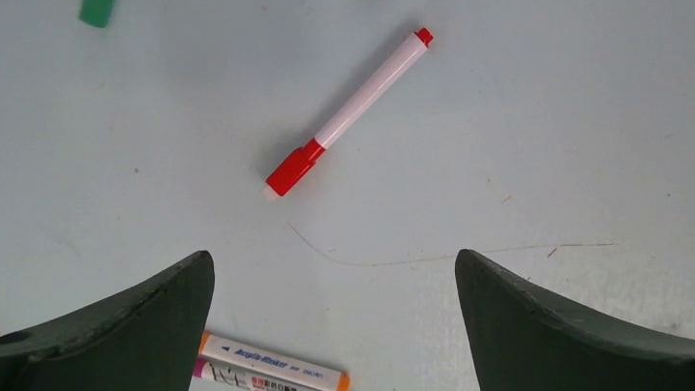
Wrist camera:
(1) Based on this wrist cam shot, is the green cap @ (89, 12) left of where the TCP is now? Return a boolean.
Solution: True
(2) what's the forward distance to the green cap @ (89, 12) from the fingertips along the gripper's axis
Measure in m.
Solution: 0.122
